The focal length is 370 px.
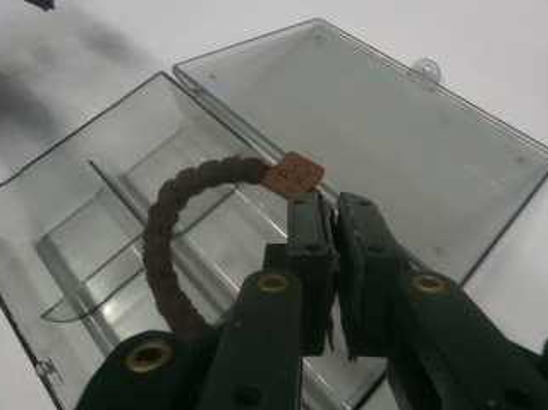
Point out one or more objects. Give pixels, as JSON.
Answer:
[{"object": "braided bracelet", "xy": [176, 249]}]

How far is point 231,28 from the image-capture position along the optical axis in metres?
0.284

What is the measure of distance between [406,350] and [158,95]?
0.193 m

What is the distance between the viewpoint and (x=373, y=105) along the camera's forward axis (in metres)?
0.231

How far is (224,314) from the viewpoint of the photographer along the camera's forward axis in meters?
0.183

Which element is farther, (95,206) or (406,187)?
(95,206)

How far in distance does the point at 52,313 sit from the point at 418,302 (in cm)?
19.7

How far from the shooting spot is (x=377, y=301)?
0.075 metres

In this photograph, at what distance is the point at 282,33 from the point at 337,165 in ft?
0.402

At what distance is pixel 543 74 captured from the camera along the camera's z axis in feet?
0.739

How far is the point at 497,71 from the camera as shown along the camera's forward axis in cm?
23.1

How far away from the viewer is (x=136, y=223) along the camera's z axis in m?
0.215

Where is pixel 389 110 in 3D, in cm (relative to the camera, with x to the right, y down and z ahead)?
(7.1, -5.9, 22.8)

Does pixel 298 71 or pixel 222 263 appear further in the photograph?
pixel 298 71

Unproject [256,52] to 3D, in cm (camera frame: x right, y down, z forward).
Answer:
(-1.2, -10.9, 26.8)

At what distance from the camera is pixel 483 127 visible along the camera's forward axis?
0.213 meters

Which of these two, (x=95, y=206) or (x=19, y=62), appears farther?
(x=19, y=62)
